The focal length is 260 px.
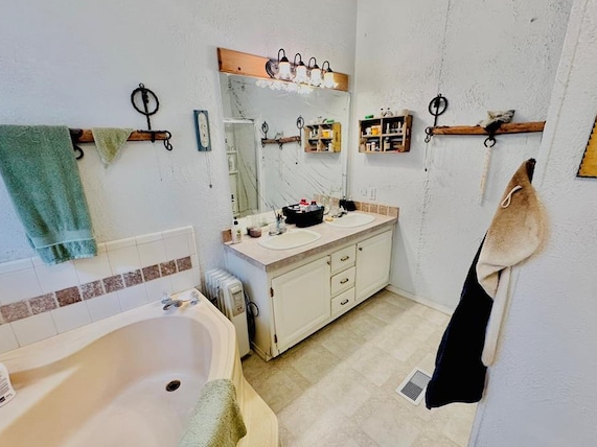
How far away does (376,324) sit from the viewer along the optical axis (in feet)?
7.55

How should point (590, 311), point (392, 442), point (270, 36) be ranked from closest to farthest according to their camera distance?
point (590, 311) < point (392, 442) < point (270, 36)

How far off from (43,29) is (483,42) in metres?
2.54

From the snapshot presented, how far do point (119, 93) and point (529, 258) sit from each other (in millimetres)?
2009

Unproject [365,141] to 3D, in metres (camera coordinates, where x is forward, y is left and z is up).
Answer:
(2.57, -0.64, 0.78)

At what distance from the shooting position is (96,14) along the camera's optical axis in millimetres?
1371

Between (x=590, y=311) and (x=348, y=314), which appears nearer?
(x=590, y=311)

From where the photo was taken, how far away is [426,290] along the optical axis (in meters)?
2.50

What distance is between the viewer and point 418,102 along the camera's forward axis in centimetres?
222

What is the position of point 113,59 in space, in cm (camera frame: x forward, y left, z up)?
(144, 99, 88)

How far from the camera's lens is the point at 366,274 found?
2443 millimetres

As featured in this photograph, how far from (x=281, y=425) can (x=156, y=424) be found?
2.26ft

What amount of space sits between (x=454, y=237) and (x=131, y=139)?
2.44 metres

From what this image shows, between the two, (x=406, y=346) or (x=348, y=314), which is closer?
(x=406, y=346)

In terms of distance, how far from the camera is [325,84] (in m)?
2.34

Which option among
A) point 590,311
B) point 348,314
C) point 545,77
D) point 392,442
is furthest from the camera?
point 348,314

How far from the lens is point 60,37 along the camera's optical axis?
1.30 metres

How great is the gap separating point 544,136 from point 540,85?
52.9 inches

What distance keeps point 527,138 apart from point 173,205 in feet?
7.74

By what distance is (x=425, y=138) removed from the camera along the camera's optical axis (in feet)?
7.29

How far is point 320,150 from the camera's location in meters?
2.60

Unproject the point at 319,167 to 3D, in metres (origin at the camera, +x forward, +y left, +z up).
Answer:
(2.65, -0.21, 0.55)

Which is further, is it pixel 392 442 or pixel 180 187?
pixel 180 187
